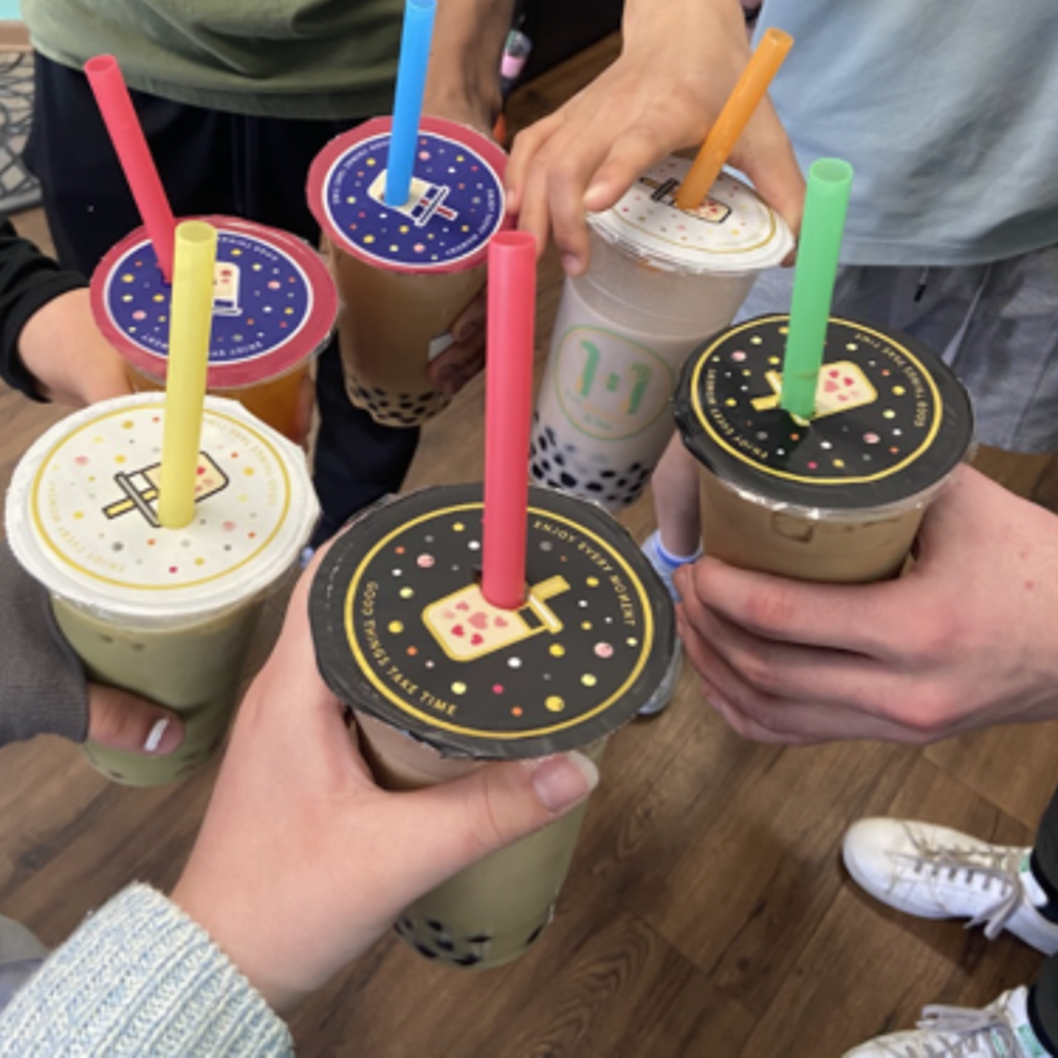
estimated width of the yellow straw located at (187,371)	0.010 m
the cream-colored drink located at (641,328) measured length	0.134 m
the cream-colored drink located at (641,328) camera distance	0.674 m
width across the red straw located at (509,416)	0.012 m
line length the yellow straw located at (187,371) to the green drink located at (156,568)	0.075 m
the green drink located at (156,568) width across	0.088 m
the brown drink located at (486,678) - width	0.097 m
